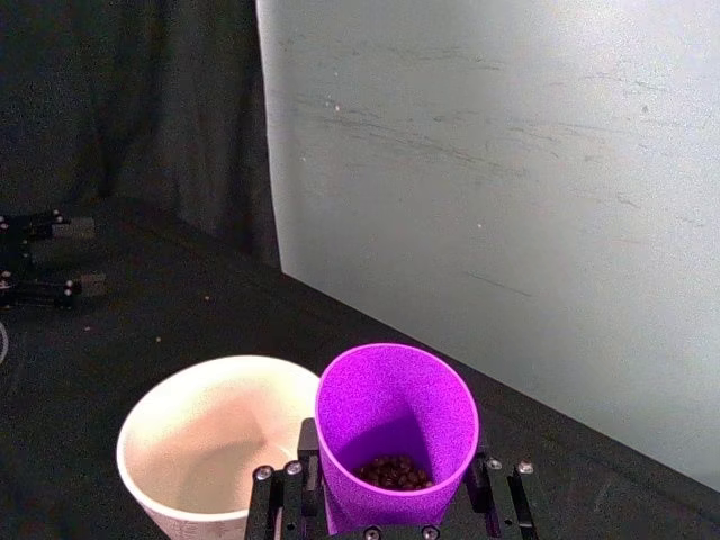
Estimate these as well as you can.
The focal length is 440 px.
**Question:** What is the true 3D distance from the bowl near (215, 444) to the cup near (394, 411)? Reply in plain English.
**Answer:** Between the bowl near (215, 444) and the cup near (394, 411), the distance is 0.216 m.

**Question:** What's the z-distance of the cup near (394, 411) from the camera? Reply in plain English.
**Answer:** The cup near (394, 411) sits 0.168 m from the camera.

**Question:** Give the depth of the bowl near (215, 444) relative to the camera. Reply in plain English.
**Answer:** The bowl near (215, 444) sits 0.329 m from the camera.

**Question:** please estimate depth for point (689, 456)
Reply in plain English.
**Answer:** Looking through the camera, point (689, 456) is about 0.644 m away.

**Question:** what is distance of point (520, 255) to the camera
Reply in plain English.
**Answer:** The image puts point (520, 255) at a depth of 0.707 m.

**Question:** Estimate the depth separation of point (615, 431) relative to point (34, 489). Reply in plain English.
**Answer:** The difference in camera distance, point (615, 431) minus point (34, 489), is 0.396 m.

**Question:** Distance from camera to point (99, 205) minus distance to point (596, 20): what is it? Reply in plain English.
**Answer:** Point (99, 205) is more remote from the camera than point (596, 20) by 0.255 m.

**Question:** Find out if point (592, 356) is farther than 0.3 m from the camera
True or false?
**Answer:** True.

